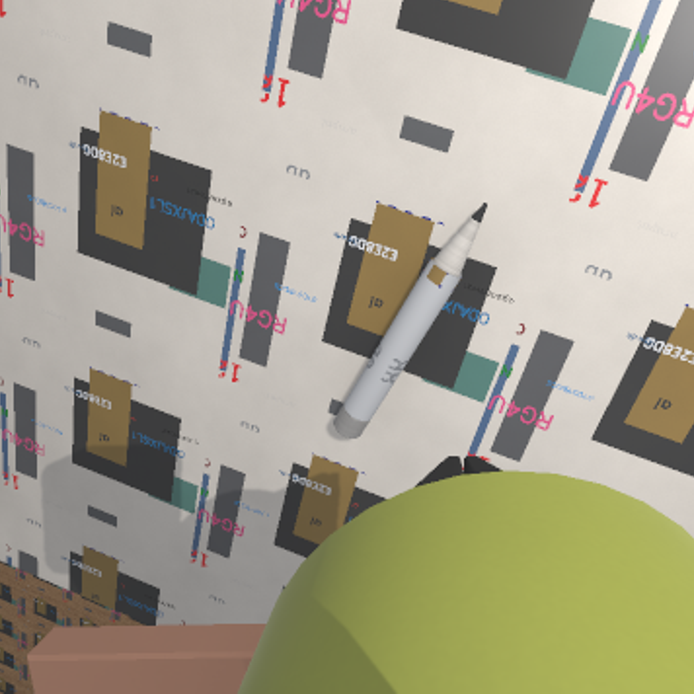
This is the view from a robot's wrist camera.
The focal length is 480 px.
Q1. how much do we shift the wrist sideways to center the fingers on the marker
Round it. Reply in plain English.
A1. With respect to the gripper tips, the lateral displacement of the marker is 2 centimeters to the left.

Q2. Should the hand be moved left or right to match up with point [295, 273]? Reply in plain English.
A2. To grasp point [295, 273], the jaws have to slide left.

Q3. what correction lines the end effector up with point [273, 303]? horizontal and vertical
Round it. Reply in plain English.
A3. You point straight at point [273, 303] after moving 9 centimeters to the left and 3 centimeters up.

Q4. Does the extended centerline of the gripper come within 3.8 centimeters of point [455, 332]?
A4. Yes

Q5. How far ahead, along the approach direction, is point [273, 303] from the gripper fingers? Round it. Reply in plain English.
A5. In the gripper's forward direction, the gap from the tips to point [273, 303] measures 14 centimeters.

Q6. In this wrist-cam shot, should you move up or down to point straight at the marker? Reply in plain English.
A6. To be aimed dead at the marker, I should move in my camera view up.

Q7. how far forward must the claw go to be level with the marker
Round it. Reply in plain English.
A7. The marker lies ahead of the gripper tips, along the gripper axis, by 11 centimeters.

